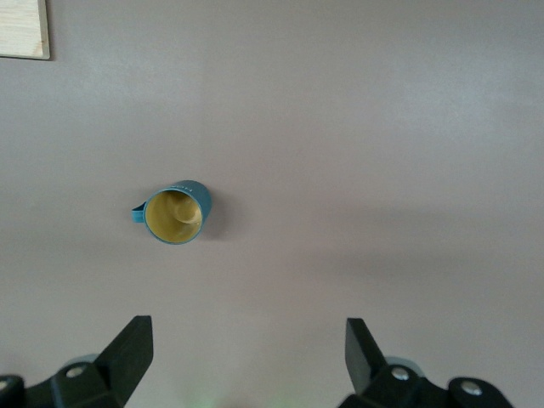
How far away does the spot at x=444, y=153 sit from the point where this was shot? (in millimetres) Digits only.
532
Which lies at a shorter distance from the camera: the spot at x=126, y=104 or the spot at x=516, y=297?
spot at x=126, y=104
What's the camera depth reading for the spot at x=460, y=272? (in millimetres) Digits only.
580
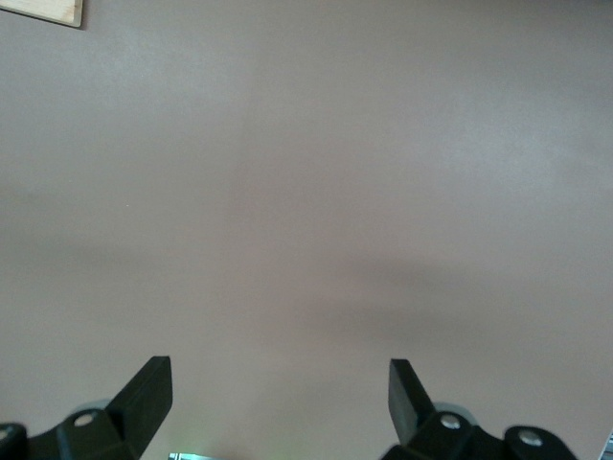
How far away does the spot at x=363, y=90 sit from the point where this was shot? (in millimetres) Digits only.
513
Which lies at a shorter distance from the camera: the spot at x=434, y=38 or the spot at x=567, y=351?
spot at x=434, y=38
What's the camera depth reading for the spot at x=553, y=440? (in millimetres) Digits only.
94
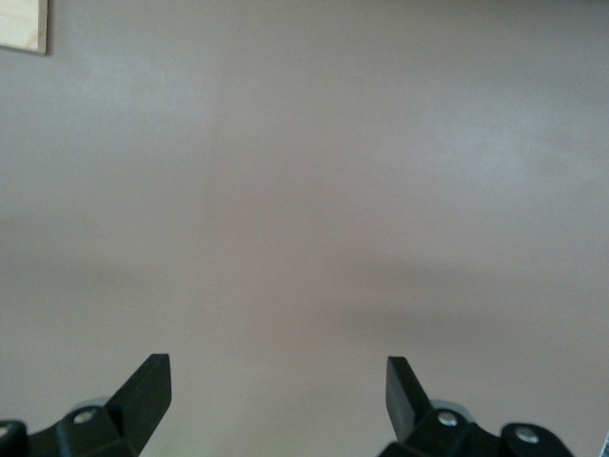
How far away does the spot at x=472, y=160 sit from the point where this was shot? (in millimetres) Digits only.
540
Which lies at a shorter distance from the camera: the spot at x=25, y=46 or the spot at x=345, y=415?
spot at x=25, y=46
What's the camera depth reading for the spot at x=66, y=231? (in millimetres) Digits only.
524
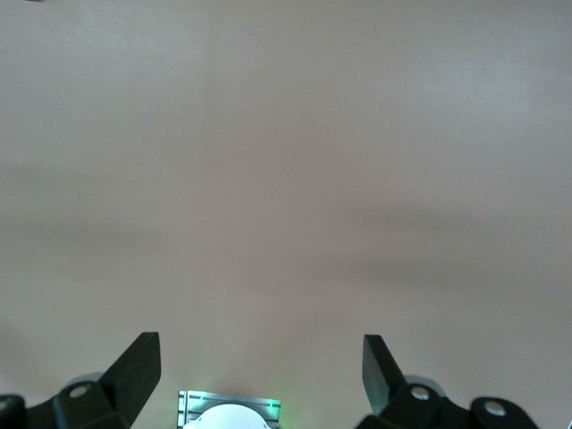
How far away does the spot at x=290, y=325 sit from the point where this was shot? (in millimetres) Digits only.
602
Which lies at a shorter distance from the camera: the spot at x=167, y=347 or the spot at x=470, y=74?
spot at x=470, y=74
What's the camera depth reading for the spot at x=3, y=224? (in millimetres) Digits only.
548
